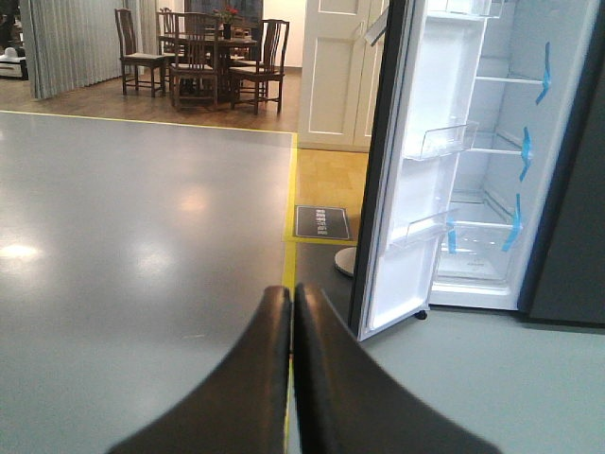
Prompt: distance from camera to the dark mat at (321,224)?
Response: I'd estimate 2482 millimetres.

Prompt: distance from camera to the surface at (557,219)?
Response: I'd estimate 1575 millimetres.

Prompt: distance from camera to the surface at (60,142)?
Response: I'd estimate 3699 millimetres.

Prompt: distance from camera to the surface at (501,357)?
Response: I'd estimate 1559 millimetres.

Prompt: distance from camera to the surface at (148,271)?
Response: I'd estimate 1931 millimetres.

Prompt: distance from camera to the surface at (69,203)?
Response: I'd estimate 2551 millimetres.

